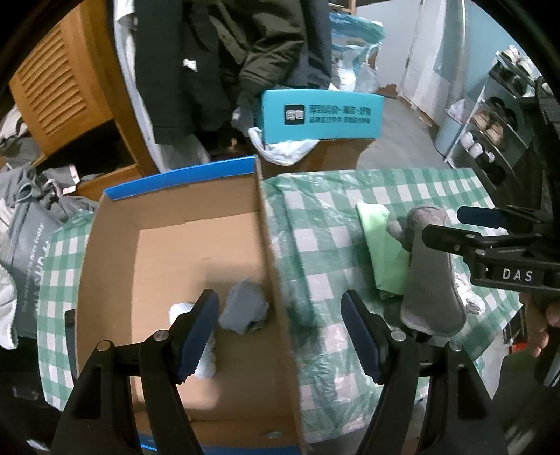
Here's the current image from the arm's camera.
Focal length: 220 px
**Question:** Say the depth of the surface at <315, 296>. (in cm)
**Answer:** Estimated at 26.1 cm.

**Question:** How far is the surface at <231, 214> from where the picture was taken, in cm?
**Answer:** Its depth is about 32.3 cm.

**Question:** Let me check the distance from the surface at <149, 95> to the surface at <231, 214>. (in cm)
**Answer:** Somewhere around 38.6 cm.

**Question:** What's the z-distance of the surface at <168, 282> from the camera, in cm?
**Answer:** I'd estimate 27.7 cm.

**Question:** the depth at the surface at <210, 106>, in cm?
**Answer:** Roughly 44.8 cm from the viewpoint.

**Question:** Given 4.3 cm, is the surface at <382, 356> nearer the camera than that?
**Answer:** nope

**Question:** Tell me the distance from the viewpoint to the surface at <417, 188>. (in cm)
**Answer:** Somewhere near 37.3 cm.

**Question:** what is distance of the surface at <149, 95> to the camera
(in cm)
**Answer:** The camera is 36.2 cm from the surface at <149, 95>.

